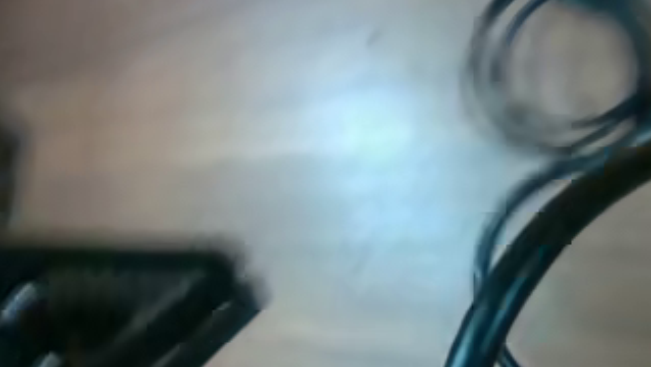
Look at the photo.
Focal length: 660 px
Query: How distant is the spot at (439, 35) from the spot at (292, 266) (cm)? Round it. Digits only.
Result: 22
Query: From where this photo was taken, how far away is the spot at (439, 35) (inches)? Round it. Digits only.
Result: 20
